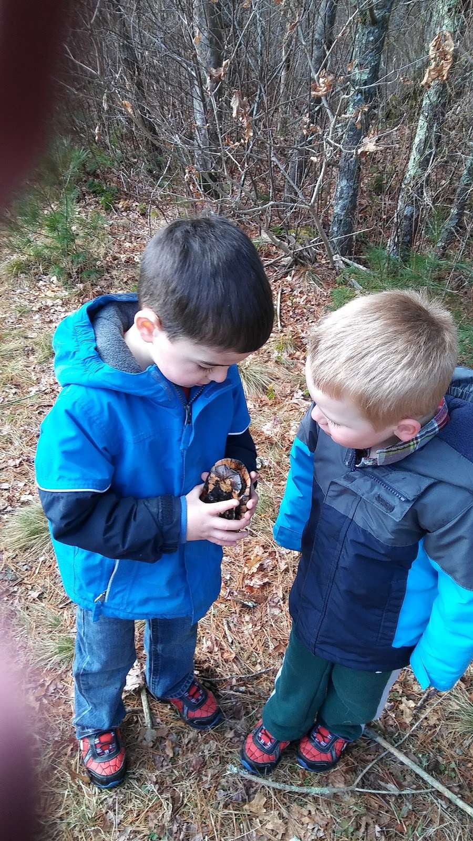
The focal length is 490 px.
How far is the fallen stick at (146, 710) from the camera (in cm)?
247.5
